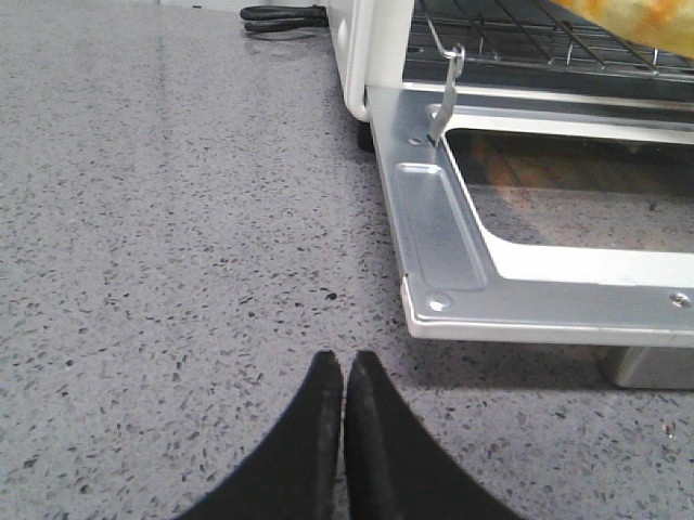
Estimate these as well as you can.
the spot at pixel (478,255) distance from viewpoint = 7 inches.
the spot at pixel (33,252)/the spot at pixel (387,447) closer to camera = The spot at pixel (387,447).
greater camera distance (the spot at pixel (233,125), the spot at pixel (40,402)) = The spot at pixel (233,125).
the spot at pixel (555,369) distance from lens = 7 inches.
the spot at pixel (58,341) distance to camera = 7 inches.
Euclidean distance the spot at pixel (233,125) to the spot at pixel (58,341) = 7 inches.
